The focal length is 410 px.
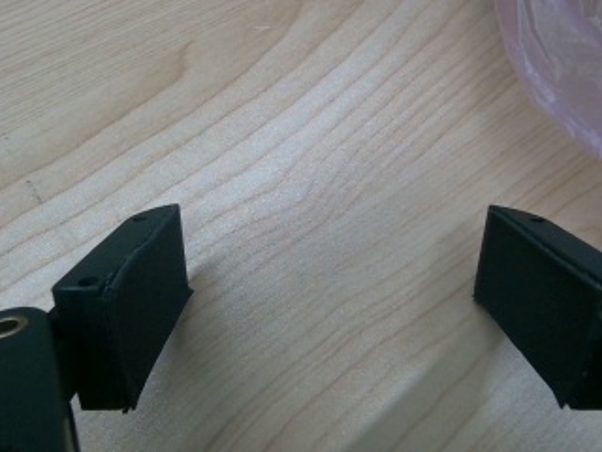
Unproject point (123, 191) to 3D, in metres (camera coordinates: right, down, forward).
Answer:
(-0.050, -0.010, 0.114)

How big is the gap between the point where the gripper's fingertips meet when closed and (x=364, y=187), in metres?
0.019

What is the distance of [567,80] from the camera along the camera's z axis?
134 mm

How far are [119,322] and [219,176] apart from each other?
6.1 centimetres

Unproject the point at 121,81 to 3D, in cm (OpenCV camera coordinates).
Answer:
(-5.9, -4.7, 13.3)

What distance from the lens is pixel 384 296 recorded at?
10.1 centimetres

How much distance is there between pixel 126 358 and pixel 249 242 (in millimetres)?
47

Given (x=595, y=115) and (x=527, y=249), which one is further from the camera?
(x=595, y=115)

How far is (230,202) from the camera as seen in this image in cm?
11.3

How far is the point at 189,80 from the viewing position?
5.24 inches

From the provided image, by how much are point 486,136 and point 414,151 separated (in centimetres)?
2.3

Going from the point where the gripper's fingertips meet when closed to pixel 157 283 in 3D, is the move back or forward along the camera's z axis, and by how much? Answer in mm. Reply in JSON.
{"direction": "back", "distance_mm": 36}

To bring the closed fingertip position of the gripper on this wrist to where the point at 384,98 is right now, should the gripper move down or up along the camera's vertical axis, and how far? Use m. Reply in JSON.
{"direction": "up", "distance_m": 0.047}

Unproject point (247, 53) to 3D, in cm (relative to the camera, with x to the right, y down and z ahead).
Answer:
(-1.8, -5.9, 13.9)

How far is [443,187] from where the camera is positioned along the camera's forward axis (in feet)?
0.378

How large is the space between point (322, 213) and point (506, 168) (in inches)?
2.21

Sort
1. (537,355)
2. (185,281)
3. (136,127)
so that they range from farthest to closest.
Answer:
1. (136,127)
2. (185,281)
3. (537,355)

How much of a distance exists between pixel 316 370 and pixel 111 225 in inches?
2.59

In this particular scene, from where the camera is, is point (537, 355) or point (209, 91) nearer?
point (537, 355)

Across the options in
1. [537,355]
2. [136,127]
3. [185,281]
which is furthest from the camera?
[136,127]

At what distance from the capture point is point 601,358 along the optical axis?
6.3 centimetres

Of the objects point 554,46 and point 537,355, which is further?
point 554,46

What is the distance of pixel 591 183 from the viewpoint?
11.6cm

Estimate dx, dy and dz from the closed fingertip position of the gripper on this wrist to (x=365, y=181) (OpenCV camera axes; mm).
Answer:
(8, -19, 3)

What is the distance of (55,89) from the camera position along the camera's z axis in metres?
0.131

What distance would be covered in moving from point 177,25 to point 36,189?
0.248 feet

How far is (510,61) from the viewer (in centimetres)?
13.8
